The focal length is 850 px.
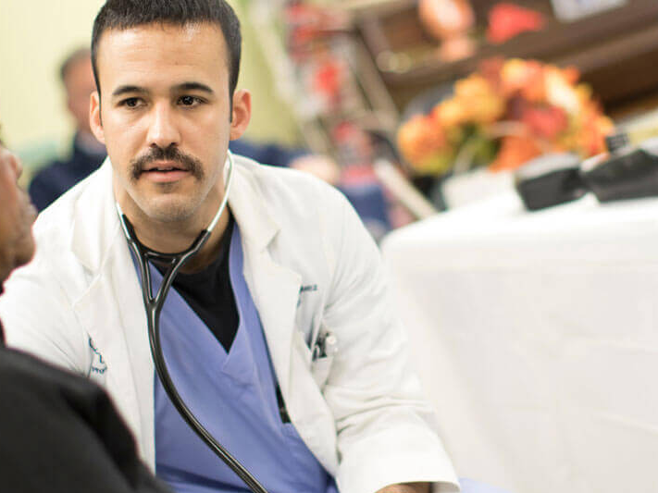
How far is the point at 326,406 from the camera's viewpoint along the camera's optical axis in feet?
4.20

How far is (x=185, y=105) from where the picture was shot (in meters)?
1.22

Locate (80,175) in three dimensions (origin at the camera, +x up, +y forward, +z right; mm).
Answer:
(235, 2794, -822)

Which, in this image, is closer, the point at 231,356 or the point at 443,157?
the point at 231,356

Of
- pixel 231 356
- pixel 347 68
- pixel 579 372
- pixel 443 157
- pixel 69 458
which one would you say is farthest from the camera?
pixel 347 68

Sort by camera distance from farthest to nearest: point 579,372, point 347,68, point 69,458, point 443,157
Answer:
point 347,68, point 443,157, point 579,372, point 69,458

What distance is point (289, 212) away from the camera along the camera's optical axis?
1.35 metres

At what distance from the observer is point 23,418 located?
612 millimetres

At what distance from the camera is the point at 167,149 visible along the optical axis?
1.18 m

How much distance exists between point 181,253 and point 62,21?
3.11m

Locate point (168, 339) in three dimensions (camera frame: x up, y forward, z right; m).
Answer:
(-0.14, 1.22, -0.23)

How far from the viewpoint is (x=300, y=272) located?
1302 millimetres

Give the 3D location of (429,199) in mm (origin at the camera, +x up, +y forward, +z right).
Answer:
(166, 3018, 355)

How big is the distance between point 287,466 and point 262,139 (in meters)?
3.39

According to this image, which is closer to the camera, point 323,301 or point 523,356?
point 323,301

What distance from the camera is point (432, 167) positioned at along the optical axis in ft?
7.09

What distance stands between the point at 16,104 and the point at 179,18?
3001mm

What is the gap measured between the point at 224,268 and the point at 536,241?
569mm

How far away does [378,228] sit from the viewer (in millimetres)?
2968

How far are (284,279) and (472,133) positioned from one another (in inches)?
38.4

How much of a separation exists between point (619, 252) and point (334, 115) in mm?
2681

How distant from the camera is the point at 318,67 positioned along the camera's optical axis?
390 centimetres

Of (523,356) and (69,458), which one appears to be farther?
(523,356)
